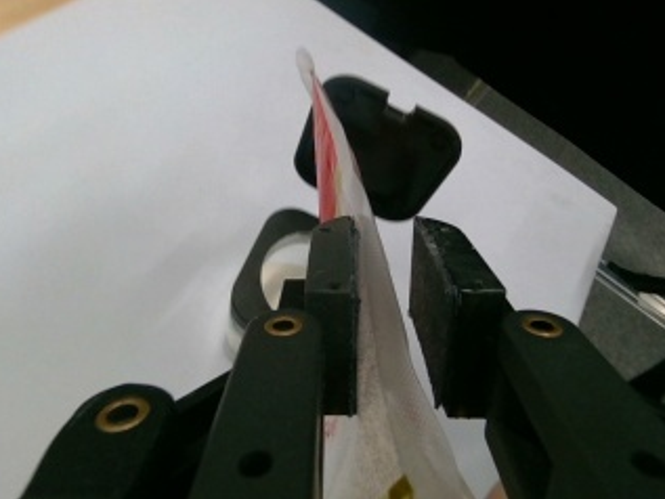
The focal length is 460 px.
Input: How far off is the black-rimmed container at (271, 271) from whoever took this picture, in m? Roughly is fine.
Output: roughly 0.24 m
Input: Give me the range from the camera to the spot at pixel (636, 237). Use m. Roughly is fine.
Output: roughly 1.36 m
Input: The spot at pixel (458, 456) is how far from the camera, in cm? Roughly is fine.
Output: roughly 30 cm
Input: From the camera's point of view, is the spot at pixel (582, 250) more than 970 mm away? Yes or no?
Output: no
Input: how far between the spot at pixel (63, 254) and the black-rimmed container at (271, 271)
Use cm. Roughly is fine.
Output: roughly 15 cm
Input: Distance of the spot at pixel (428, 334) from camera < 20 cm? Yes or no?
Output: yes
